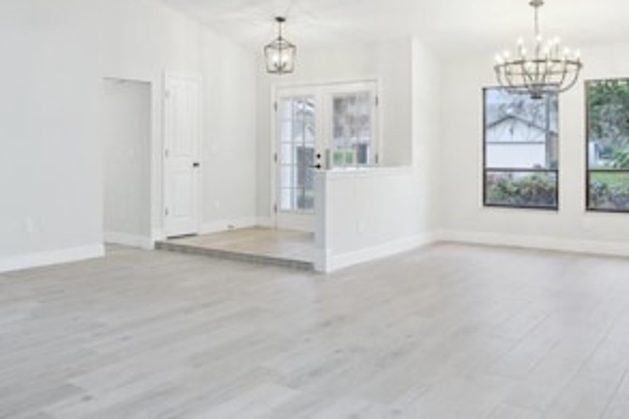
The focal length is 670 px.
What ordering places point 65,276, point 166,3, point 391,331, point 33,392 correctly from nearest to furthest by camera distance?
point 33,392 < point 391,331 < point 65,276 < point 166,3

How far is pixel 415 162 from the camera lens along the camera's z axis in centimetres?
892

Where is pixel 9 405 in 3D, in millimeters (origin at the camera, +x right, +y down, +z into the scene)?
(-1510, 978, 3158)

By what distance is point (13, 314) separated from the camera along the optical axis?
4742mm

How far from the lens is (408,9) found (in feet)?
25.3

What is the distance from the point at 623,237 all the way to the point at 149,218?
5.61 m

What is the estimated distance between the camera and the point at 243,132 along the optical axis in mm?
9736

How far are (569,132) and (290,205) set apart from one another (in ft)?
11.8

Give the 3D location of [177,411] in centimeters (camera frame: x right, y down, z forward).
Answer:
(-68, 97, 325)

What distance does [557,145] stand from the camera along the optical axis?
29.8ft

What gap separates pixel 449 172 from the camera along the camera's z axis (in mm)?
9664

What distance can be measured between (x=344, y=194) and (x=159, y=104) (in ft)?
8.59

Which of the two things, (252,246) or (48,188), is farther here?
(252,246)

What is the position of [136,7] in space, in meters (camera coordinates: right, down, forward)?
(-2.12, -2.43, 7.62)

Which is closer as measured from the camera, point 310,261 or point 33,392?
point 33,392

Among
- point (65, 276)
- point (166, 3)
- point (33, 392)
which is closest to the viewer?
point (33, 392)

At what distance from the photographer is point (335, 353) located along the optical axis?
4335mm

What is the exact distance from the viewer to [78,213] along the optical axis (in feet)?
23.1

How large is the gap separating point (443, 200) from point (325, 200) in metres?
3.22

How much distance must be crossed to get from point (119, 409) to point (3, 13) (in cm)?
456

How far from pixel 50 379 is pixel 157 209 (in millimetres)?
4745

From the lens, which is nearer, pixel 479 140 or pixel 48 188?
pixel 48 188

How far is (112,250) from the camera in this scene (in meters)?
7.84
